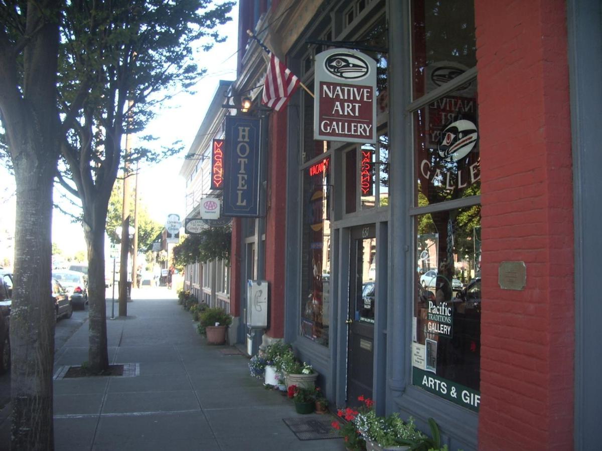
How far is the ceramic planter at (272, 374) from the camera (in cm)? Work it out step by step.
Opposite edges: (271, 365), (271, 386)
True size ≈ 29.2 cm
Size in the image = 386 - 365 = 21 px
Focal length ≈ 580 px
Depth = focal length · true size / size in the image = 580 · 29.2 / 21 = 806.5 cm
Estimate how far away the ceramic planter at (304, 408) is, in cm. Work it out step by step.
Opposite edges: (295, 408), (315, 408)
True size ≈ 25.0 cm
Size in the image = 315 - 295 = 20 px
Depth = focal length · true size / size in the image = 580 · 25.0 / 20 = 725.0 cm
